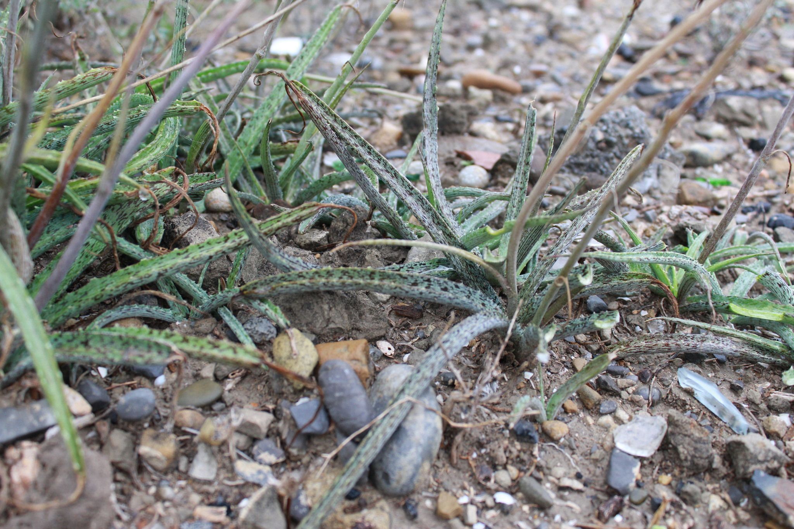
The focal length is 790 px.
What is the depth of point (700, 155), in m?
0.500
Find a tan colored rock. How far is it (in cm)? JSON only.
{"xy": [490, 81], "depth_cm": 56.9}
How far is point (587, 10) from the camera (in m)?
0.717
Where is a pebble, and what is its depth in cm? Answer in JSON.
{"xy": [406, 437], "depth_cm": 29.1}
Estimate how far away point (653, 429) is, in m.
0.316
